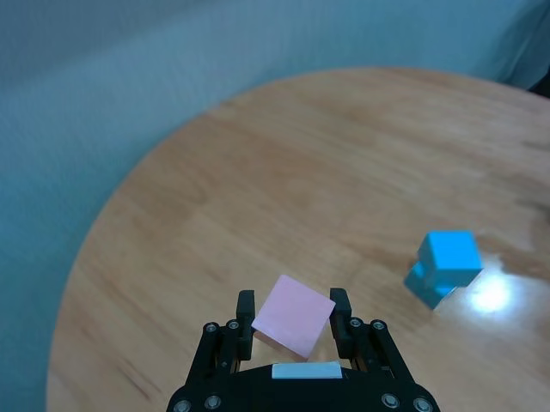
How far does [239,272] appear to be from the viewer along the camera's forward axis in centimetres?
30.3

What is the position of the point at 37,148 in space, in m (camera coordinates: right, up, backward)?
(-0.238, 0.063, -0.341)

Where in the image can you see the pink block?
(292, 315)

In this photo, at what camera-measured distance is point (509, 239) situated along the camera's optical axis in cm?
29.6

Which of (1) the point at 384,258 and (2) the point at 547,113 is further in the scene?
(2) the point at 547,113

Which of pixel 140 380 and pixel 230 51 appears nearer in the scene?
pixel 140 380

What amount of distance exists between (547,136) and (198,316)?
40.4 cm

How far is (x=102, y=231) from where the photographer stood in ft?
1.130

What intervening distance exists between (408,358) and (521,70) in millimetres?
1370

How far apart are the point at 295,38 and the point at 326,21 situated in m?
0.059

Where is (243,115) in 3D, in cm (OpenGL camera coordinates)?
(-3.5, 12.0, -43.1)

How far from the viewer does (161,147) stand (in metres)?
0.411

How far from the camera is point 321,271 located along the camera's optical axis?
296 millimetres

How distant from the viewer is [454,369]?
24.1 centimetres

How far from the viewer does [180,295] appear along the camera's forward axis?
0.294m

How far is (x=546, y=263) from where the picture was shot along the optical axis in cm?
28.0

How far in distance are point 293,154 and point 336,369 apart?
0.299 m

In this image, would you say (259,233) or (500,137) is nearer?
(259,233)
